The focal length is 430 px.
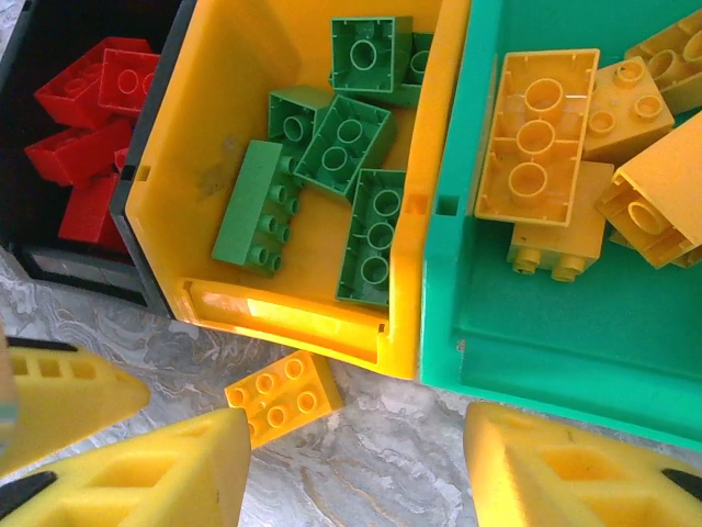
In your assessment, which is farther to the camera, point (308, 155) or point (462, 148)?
point (308, 155)

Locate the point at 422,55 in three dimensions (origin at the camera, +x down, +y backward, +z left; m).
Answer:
(-0.098, -0.201, -0.033)

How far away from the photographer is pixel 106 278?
0.728 feet

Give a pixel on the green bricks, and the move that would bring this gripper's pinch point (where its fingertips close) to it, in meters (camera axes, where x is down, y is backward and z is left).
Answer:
(340, 143), offset (-0.097, -0.124, 0.007)

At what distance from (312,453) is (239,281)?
0.094 metres

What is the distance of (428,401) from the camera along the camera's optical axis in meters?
0.197

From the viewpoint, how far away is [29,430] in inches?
6.40

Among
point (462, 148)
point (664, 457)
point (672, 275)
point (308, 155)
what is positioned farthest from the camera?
point (308, 155)

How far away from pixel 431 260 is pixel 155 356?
0.191 metres

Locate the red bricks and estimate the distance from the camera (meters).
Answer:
(88,99), 0.227 meters

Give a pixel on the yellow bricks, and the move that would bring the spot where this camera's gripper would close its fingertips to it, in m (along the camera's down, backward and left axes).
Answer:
[543,121], offset (-0.086, -0.056, -0.066)

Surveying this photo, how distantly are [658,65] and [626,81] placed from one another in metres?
0.045

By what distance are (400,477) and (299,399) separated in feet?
0.190

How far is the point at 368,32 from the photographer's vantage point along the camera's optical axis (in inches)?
7.58

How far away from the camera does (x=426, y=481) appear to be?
189 millimetres

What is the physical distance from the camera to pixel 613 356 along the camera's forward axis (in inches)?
6.90

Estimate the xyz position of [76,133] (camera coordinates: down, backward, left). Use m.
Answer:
(-0.074, -0.239, 0.156)

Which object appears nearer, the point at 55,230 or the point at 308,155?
the point at 308,155

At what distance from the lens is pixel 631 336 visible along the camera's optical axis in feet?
0.574

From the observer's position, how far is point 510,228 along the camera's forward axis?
0.198m

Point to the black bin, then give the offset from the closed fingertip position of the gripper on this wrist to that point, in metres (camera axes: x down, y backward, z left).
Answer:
(82, 270), offset (-0.032, -0.133, 0.145)

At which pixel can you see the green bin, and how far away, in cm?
(439,275), 13.1 cm
